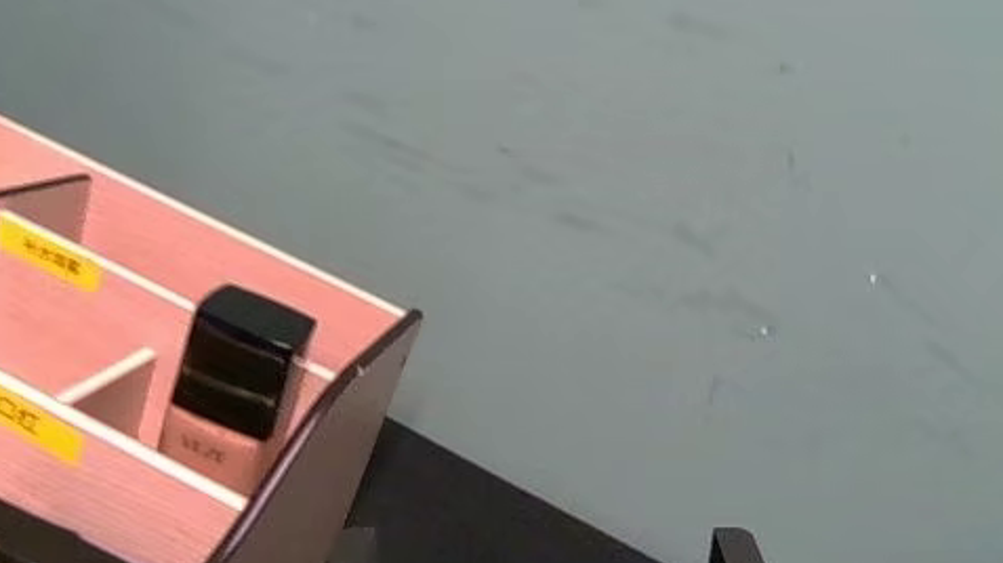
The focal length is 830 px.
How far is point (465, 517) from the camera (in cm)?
46.5
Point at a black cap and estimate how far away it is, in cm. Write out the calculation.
Position in the image: (247, 335)
Opposite edges: (214, 420), (264, 297)
Size in the image = sqrt((264 - 214)**2 + (420 - 297)**2) = 133 px
Physical size ~ 4.6 cm
Depth = focal length * physical size / size in the image = 830 * 4.6 / 133 = 28.7 cm
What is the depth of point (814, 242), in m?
0.440
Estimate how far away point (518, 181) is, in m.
0.480
